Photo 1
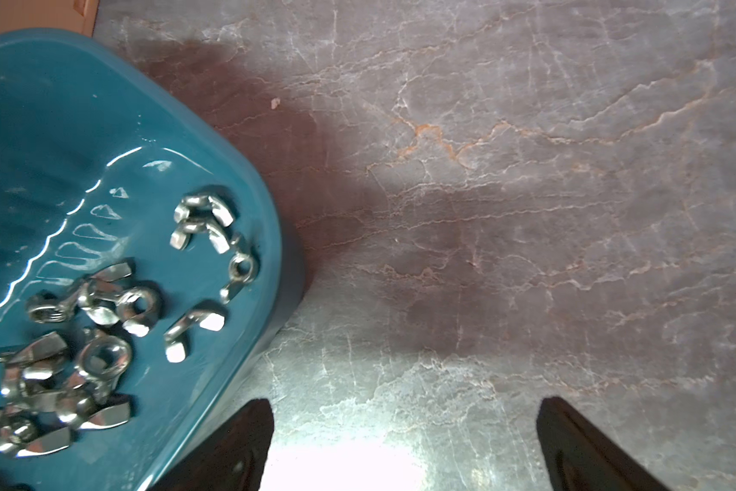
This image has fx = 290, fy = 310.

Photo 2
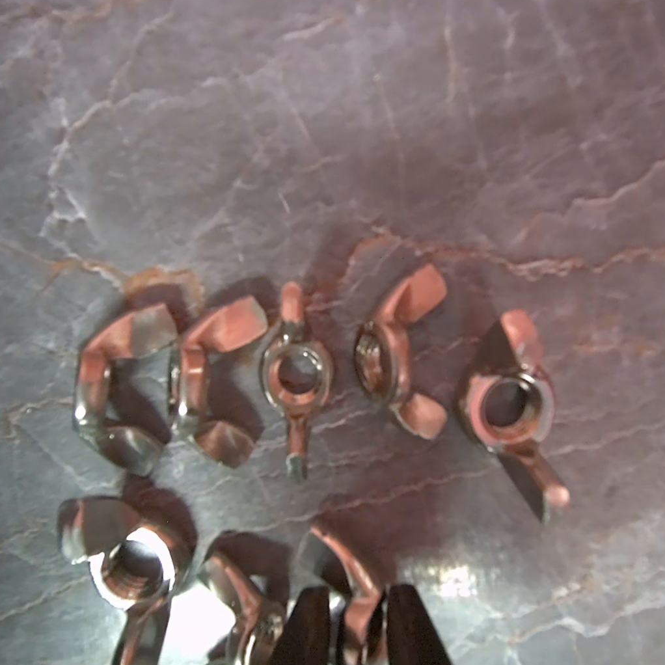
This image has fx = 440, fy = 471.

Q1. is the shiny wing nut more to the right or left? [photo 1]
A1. Left

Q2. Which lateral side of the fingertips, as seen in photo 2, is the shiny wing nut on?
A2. Right

